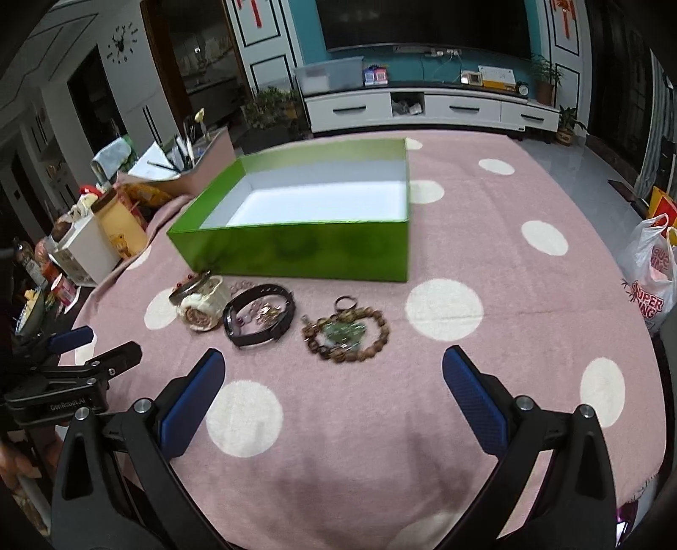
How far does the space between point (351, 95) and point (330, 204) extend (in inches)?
62.24

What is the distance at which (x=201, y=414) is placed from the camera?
0.266 ft

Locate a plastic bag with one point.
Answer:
(652,275)

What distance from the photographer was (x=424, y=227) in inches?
11.67

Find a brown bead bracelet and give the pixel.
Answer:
(381, 339)

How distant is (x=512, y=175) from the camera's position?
35.1 centimetres

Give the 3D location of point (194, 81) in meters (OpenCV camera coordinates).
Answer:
(-2.055, -2.823, 2.604)

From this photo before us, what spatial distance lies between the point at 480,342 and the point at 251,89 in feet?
7.732

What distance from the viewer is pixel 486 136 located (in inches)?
18.46

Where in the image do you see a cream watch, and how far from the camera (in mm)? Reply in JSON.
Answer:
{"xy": [201, 303], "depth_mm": 226}

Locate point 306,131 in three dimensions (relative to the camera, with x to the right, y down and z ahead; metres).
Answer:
(-0.226, -1.126, 1.820)

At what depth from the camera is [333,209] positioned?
13.73 inches

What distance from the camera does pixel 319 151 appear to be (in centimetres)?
36.1

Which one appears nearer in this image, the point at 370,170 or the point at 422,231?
the point at 422,231

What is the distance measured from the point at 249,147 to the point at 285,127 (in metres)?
0.311

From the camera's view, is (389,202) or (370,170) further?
(370,170)

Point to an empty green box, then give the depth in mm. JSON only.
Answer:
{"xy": [296, 250], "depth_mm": 241}

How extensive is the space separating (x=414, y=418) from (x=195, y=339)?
0.224 metres

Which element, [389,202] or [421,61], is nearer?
[389,202]

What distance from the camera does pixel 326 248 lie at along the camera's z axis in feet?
0.758

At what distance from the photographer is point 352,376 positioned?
19.4 cm

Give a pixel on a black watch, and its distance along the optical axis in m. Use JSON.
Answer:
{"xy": [258, 320], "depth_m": 0.239}
